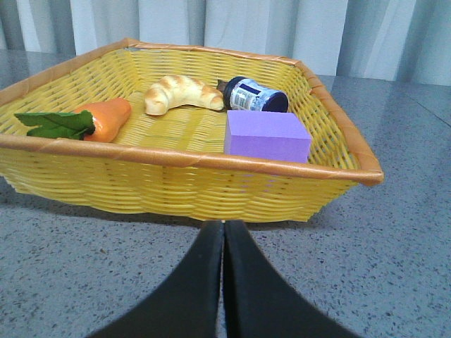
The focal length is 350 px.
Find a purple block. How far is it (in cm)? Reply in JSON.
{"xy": [270, 135], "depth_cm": 26.7}
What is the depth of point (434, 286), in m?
0.235
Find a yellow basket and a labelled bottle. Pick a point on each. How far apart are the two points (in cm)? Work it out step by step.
Yellow basket: pixel (165, 165), depth ≈ 21.0 cm
Labelled bottle: pixel (243, 94), depth ≈ 42.8 cm
Gap in the image plane ≈ 10.4 cm
Depth gap = 42.8 - 21.0 = 21.8 cm
Total distance = √(gap in the image plane² + depth gap²) = √(10.4² + 21.8²) = 24.2 cm
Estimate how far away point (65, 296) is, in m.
0.206
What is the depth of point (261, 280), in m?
0.075
